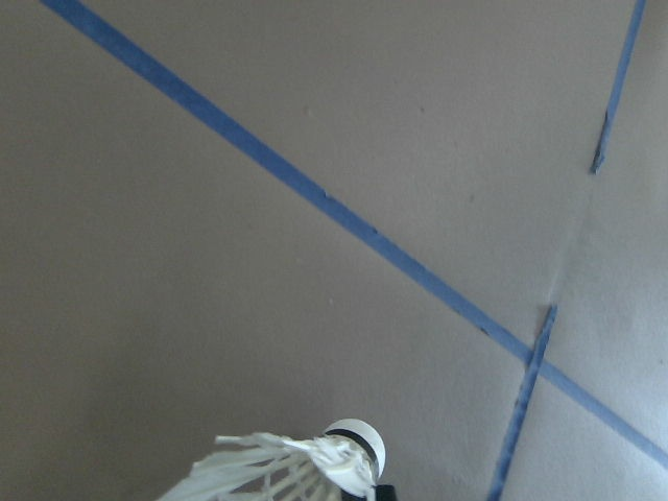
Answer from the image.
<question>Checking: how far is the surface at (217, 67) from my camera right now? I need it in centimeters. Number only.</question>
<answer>22.3</answer>
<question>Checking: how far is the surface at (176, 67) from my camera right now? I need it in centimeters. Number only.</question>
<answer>21.4</answer>
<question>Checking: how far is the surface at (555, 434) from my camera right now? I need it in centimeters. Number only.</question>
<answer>33.8</answer>
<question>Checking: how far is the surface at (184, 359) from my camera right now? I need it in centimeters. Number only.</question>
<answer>21.0</answer>
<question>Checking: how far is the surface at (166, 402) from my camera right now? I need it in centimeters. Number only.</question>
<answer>20.5</answer>
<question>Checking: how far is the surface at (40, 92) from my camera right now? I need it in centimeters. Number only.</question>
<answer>18.6</answer>
